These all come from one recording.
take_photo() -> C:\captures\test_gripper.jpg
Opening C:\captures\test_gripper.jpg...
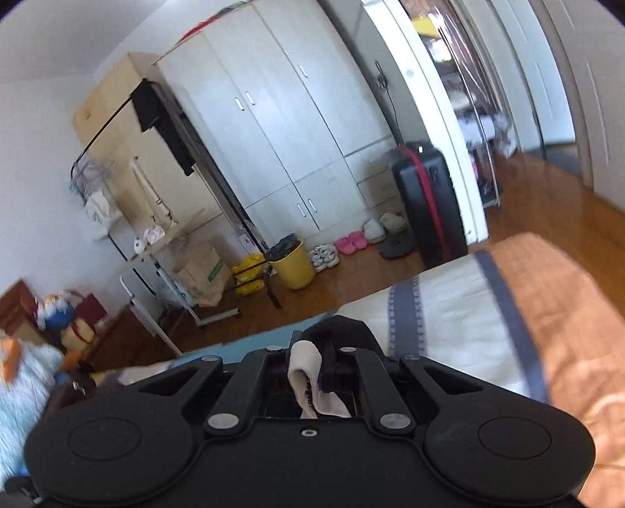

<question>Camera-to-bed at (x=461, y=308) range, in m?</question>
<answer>0.41 m.</answer>
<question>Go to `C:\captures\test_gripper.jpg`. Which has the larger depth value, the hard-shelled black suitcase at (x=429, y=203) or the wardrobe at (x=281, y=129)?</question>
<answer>The wardrobe.</answer>
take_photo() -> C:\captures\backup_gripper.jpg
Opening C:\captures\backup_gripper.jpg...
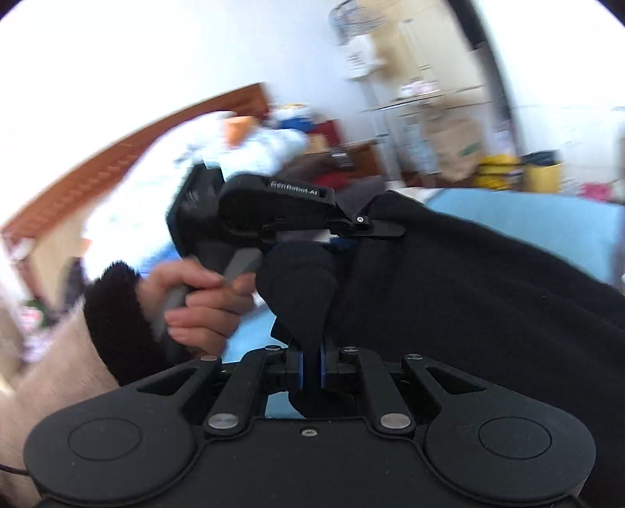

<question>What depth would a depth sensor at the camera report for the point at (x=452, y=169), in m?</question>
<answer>1.45 m.</answer>
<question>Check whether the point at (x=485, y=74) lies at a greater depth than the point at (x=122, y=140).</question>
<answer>Yes.</answer>
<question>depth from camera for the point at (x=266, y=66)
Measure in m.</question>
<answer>1.38 m.</answer>
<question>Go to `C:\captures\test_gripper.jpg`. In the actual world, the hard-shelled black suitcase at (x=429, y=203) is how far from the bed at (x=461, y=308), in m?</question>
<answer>0.72 m.</answer>
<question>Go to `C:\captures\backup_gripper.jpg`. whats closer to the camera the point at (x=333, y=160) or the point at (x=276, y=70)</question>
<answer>The point at (x=333, y=160).</answer>
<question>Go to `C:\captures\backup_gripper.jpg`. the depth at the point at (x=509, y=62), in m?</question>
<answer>1.03 m.</answer>
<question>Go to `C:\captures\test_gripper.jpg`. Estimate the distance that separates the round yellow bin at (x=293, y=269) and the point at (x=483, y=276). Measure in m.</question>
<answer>1.21 m.</answer>
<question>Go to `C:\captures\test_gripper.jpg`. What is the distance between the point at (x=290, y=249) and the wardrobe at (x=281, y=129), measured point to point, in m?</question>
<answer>0.75 m.</answer>
